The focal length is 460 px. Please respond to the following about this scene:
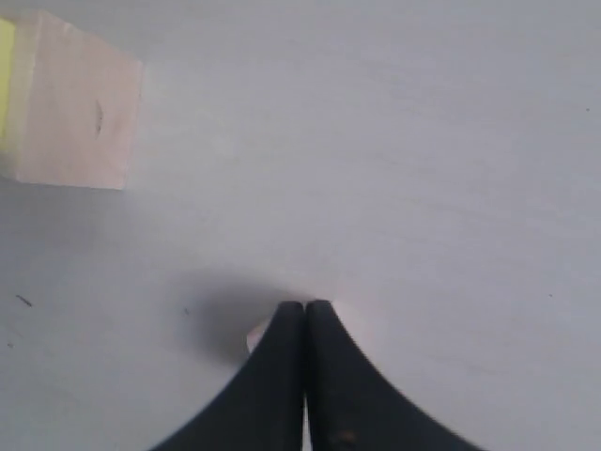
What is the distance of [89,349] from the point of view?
0.970 ft

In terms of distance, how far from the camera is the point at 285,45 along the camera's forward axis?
263 mm

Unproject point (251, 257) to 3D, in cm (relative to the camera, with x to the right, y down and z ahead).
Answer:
(-2.8, 2.9, 26.9)

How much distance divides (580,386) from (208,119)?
0.241 metres

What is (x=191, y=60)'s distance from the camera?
10.96 inches

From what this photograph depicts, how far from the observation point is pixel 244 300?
270 mm

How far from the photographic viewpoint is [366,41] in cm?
25.1

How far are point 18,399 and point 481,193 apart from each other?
318mm

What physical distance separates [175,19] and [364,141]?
0.138 meters

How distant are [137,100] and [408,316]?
0.656 ft

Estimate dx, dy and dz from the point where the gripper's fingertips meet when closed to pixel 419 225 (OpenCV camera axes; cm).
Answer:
(6.2, -2.4, 12.5)

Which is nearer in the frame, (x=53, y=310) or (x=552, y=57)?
(x=552, y=57)

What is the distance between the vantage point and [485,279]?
23.8cm

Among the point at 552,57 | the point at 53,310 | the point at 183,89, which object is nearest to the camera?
the point at 552,57

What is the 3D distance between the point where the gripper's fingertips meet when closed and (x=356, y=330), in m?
0.141

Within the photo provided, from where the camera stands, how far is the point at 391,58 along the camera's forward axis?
248 millimetres

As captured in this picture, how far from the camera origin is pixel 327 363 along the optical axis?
0.086 m

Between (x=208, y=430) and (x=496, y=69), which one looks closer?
(x=208, y=430)

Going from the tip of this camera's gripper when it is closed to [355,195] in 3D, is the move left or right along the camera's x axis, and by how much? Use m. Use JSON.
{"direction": "right", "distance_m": 0.030}

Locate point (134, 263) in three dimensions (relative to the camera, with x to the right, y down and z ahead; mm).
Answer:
(-102, 35, 288)

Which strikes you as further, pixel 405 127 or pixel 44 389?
pixel 44 389

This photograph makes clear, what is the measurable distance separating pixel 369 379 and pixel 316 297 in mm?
180

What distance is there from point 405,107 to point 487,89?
0.041 metres

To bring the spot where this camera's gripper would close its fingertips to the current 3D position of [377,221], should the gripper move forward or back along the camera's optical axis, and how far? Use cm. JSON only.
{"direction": "forward", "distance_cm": 13.1}

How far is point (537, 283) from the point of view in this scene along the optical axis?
0.760 feet

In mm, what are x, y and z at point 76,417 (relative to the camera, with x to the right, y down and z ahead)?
(-142, 134, 298)

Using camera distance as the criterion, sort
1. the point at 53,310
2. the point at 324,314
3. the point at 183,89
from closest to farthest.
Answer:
1. the point at 324,314
2. the point at 183,89
3. the point at 53,310
